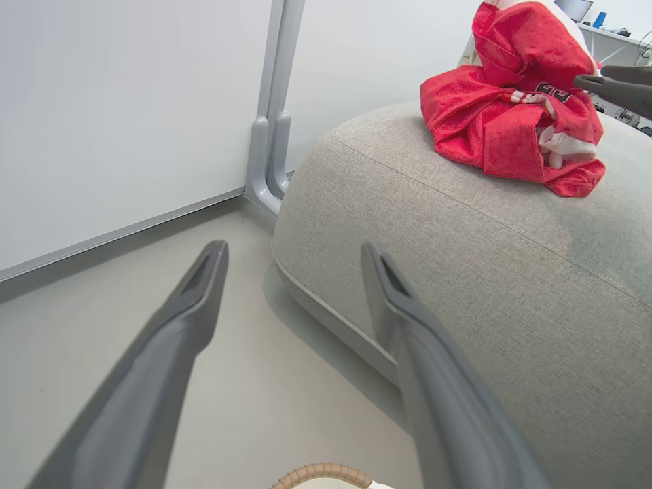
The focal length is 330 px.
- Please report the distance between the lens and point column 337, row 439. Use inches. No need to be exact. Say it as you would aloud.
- eighteen inches
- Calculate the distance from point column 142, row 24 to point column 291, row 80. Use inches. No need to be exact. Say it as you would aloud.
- thirteen inches
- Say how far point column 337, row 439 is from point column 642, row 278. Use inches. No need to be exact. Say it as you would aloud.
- fifteen inches
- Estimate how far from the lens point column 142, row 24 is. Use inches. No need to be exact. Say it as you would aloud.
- fifteen inches
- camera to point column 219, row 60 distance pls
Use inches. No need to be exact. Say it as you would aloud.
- twenty inches
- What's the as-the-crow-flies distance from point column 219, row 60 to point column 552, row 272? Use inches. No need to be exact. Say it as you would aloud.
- twenty-one inches
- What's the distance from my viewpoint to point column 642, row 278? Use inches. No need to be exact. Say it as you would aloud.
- twelve inches
